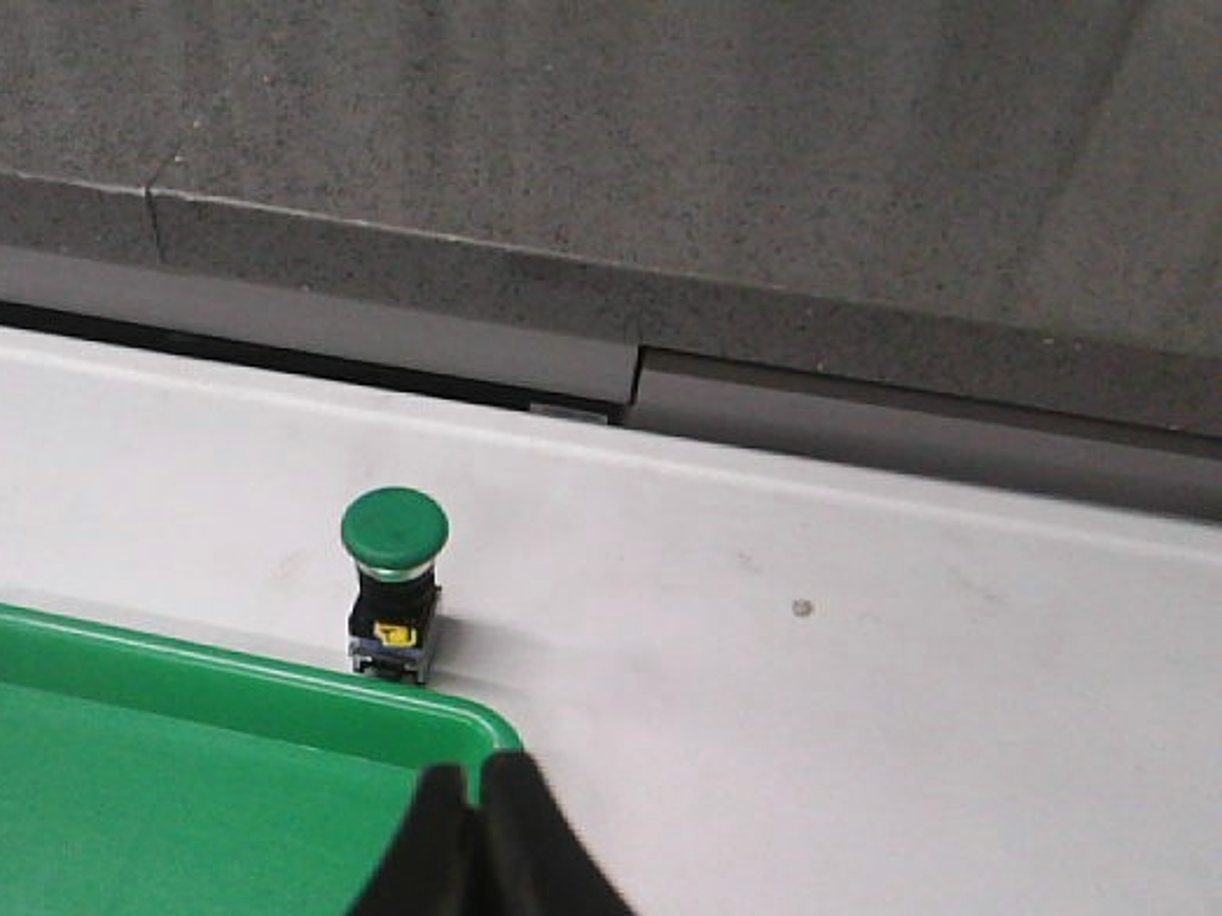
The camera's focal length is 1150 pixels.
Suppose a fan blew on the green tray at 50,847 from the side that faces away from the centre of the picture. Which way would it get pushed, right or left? Right.
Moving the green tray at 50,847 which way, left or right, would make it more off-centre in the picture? Left.
